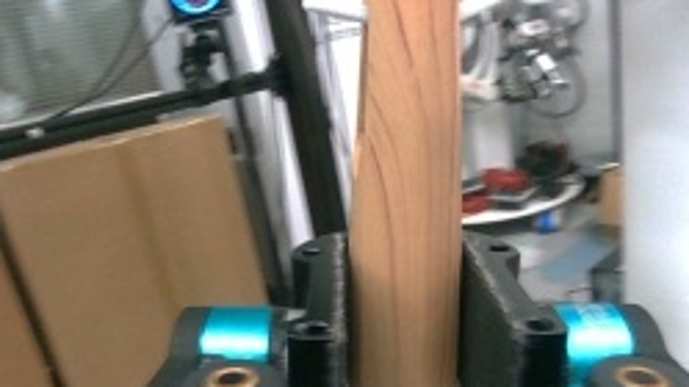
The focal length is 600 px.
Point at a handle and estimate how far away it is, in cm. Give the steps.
Position in the image: (402, 275)
Endpoints: (352, 267), (457, 269)
Apparent span = √((457 - 352)² + (269 - 267)²) = 105 px
Real span ≈ 1.7 cm
Depth = focal length × real span / apparent span = 600 × 1.7 / 105 = 9.7 cm
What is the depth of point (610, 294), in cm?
162.5
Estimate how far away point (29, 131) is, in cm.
115.1
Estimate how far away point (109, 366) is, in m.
1.961
